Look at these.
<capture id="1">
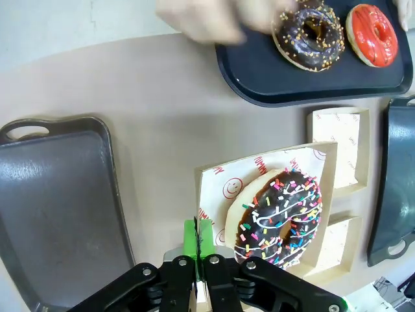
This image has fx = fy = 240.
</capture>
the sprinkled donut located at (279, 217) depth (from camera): 15 cm
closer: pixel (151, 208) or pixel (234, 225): pixel (234, 225)
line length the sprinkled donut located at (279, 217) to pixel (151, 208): 24 cm
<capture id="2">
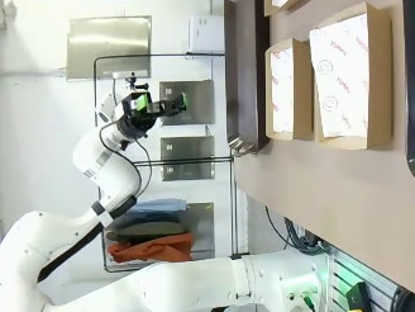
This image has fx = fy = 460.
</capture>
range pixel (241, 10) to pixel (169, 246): 345 cm
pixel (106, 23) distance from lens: 427 cm
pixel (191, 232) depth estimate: 429 cm
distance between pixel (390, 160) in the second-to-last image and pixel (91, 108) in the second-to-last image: 55 cm
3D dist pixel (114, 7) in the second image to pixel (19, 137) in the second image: 152 cm
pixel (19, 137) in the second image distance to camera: 420 cm
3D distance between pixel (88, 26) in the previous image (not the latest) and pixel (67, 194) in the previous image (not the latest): 26 cm
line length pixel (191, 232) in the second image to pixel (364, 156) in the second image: 389 cm
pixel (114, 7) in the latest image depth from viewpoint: 427 cm
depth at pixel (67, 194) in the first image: 32 cm
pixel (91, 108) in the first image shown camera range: 31 cm
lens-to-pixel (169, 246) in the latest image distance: 422 cm
